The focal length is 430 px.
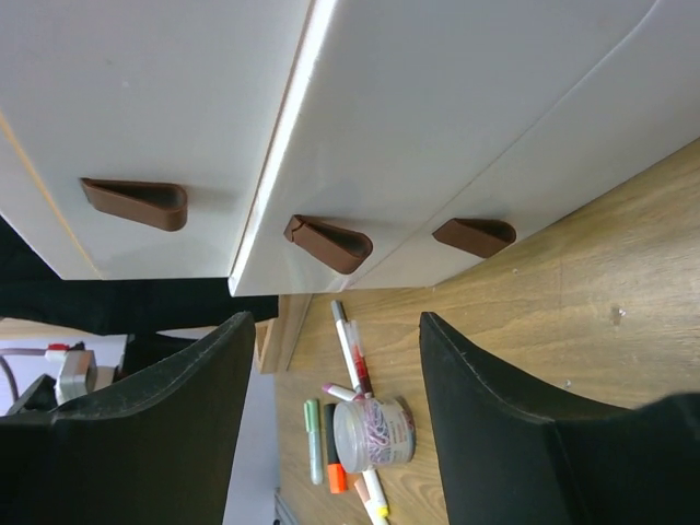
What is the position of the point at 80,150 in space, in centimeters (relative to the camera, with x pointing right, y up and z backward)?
(-8.6, 3.6, -13.5)

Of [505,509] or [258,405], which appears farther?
[258,405]

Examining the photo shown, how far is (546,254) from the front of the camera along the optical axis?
0.230m

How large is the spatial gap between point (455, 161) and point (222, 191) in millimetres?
90

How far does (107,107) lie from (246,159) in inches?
1.76

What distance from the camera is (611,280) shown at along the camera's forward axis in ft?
0.638

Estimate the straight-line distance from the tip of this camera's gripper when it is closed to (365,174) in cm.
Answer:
5.3

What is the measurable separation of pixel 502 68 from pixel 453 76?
13mm

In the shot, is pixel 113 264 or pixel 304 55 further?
pixel 113 264

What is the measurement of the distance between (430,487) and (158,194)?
30.5cm

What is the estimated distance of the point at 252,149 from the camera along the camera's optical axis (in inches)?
5.72

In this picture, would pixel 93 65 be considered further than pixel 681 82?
No

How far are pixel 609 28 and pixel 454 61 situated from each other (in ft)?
0.129

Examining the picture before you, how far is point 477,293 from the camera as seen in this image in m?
0.286

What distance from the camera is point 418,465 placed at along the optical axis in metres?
0.361

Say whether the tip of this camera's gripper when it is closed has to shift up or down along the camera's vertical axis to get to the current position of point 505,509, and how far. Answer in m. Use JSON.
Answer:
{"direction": "down", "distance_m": 0.020}

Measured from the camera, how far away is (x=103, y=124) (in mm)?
125

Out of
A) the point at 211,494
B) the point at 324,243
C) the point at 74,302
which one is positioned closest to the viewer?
the point at 211,494

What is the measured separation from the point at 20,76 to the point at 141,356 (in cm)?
45.1

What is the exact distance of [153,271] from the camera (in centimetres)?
25.2

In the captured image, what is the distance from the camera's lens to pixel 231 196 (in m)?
0.175

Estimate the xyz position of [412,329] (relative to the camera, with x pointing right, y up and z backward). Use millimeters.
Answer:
(51, -56, -369)

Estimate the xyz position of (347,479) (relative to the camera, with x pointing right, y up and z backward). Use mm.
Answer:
(-7, -260, -518)

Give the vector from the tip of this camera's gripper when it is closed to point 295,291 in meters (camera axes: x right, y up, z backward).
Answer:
(-0.032, 0.002, -0.138)

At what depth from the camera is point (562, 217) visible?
219mm

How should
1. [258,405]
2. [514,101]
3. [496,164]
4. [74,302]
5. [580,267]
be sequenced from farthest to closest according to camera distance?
[258,405]
[74,302]
[580,267]
[496,164]
[514,101]

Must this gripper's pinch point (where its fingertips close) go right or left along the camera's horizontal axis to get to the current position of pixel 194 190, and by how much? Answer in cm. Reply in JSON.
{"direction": "left", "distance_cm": 5.6}
